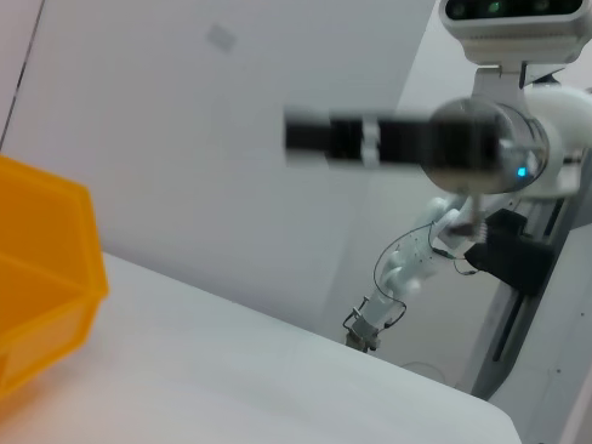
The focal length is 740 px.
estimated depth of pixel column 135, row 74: 78.8 centimetres
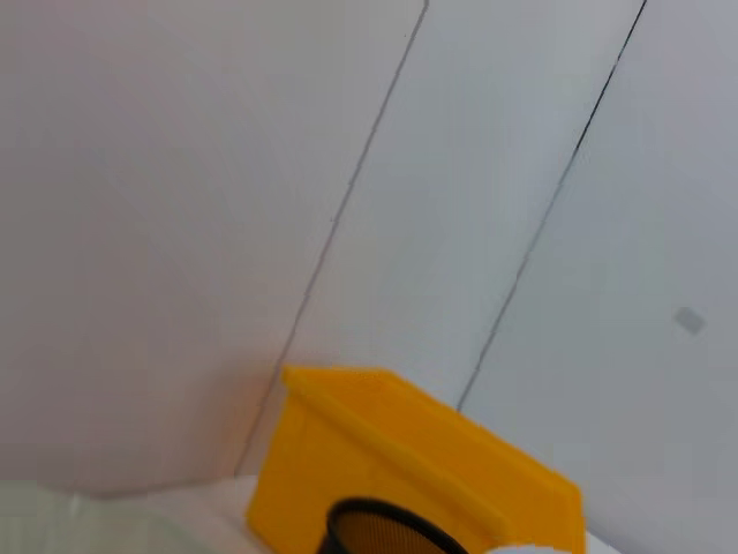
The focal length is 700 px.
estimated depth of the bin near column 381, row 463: 44.1 centimetres
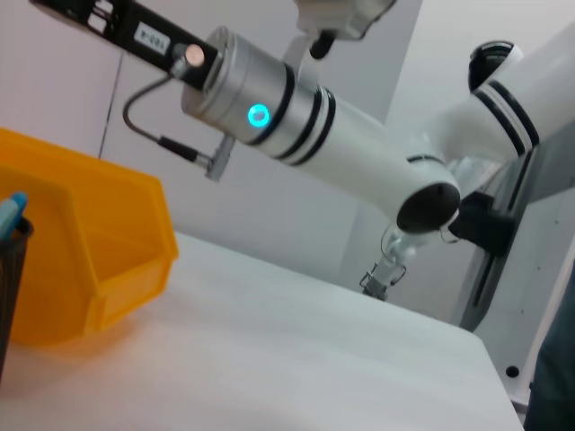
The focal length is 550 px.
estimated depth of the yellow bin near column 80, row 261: 35.3 centimetres
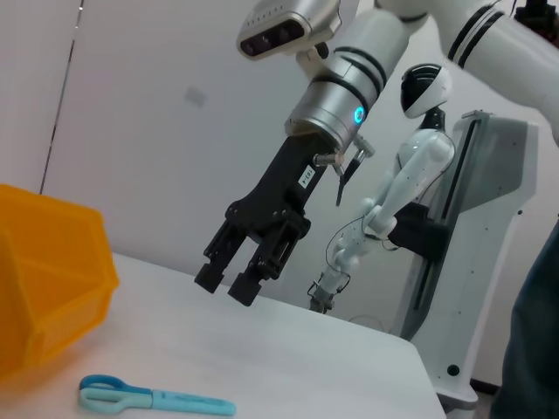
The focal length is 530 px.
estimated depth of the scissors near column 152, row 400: 41.0 centimetres
